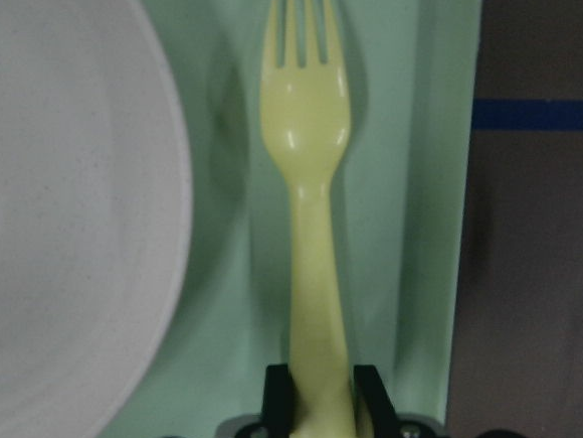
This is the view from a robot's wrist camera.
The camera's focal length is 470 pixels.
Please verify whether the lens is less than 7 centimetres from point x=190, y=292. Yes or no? No
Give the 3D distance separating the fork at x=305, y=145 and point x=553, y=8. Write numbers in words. Nine centimetres
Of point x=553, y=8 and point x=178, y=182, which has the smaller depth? Point x=178, y=182
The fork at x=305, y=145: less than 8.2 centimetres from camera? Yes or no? No
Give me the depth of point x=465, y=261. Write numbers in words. Sixteen centimetres
